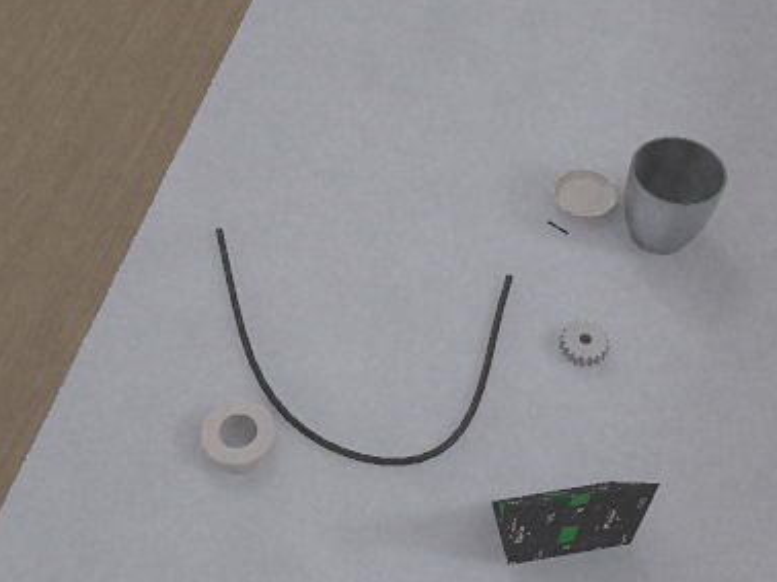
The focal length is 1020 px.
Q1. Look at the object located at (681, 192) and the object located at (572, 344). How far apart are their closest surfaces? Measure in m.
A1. 0.101 meters.

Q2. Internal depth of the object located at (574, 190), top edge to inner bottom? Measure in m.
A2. 0.008 meters.

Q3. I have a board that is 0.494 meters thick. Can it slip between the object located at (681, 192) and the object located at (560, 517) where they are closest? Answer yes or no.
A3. No.

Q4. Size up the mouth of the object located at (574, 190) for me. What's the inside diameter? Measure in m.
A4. 0.060 meters.

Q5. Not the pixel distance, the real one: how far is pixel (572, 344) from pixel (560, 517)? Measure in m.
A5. 0.204 meters.

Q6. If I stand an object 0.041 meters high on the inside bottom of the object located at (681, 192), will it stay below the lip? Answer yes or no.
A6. Yes.

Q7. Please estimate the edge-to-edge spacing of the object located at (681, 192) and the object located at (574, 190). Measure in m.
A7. 0.015 meters.

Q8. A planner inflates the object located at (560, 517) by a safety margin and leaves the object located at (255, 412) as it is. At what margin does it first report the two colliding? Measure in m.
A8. 0.183 meters.

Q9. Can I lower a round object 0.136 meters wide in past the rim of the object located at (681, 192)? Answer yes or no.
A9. No.

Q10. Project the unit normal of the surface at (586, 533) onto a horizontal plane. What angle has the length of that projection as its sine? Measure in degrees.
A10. 90°.

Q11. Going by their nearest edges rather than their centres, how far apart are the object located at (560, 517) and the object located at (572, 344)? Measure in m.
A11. 0.109 meters.

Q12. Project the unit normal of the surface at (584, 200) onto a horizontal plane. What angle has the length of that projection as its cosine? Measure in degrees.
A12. 89°.

